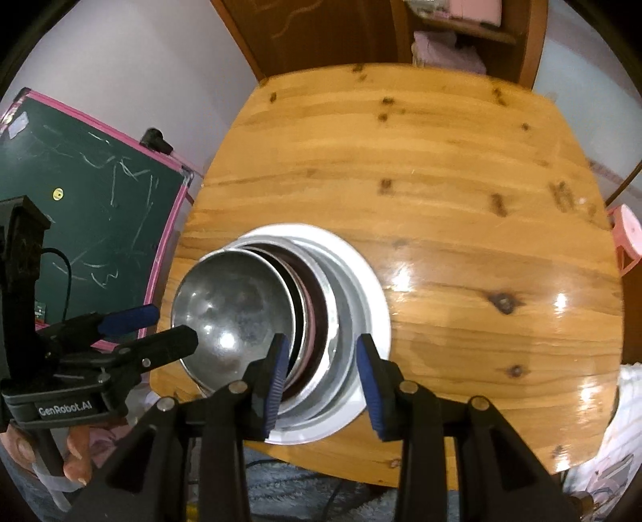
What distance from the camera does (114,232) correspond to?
0.421 metres

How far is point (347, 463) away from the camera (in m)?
0.189

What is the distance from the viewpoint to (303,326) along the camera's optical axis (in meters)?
0.158

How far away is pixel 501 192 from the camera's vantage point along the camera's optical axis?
223 mm

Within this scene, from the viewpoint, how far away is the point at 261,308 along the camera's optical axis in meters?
0.166

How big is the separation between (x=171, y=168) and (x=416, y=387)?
2.312 ft

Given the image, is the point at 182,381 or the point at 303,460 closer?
the point at 303,460

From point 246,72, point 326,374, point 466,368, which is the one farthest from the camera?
point 246,72

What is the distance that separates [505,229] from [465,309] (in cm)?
10.7

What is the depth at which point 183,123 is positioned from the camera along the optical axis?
776 millimetres

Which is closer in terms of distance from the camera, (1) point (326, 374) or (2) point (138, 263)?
(1) point (326, 374)

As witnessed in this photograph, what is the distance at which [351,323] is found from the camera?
203mm

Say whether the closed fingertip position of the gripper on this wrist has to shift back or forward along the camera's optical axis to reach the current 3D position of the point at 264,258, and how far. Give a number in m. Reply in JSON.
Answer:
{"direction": "forward", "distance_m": 0.040}

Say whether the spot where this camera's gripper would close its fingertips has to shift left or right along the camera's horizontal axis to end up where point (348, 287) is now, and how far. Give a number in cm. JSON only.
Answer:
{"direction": "right", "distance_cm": 2.3}

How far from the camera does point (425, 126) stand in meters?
0.275

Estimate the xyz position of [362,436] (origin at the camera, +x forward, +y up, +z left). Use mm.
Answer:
(196, -153, -38)

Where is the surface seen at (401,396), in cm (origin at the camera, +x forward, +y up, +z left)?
(7.5, -4.2, -2.8)

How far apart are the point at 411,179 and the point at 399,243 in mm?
85

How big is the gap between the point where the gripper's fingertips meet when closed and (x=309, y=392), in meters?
0.058

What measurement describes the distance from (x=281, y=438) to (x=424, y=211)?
0.896ft

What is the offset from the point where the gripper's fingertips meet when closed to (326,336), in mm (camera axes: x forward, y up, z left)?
(38, -5, -2)

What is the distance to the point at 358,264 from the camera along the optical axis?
0.225 m

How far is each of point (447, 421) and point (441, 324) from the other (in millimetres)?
158

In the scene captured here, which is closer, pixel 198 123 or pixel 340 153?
pixel 340 153

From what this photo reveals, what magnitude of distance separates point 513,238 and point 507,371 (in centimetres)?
14.0

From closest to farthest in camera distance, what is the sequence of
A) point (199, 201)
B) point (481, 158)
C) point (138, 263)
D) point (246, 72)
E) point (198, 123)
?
1. point (481, 158)
2. point (199, 201)
3. point (138, 263)
4. point (198, 123)
5. point (246, 72)

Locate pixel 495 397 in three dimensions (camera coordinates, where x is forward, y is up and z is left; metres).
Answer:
(0.171, -0.117, -0.168)
